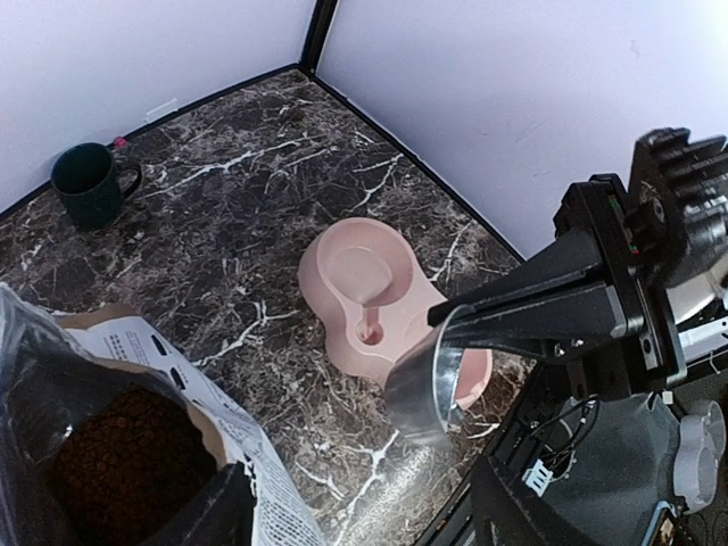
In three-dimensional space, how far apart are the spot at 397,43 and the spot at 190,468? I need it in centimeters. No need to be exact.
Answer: 71 cm
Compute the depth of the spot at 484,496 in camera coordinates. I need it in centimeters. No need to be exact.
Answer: 7 cm
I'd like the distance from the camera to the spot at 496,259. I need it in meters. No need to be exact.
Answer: 0.64 m
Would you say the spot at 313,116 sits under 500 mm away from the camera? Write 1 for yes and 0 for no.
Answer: 0
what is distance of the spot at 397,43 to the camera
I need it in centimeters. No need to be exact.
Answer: 63 cm
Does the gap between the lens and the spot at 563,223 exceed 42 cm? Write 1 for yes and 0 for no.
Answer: 0
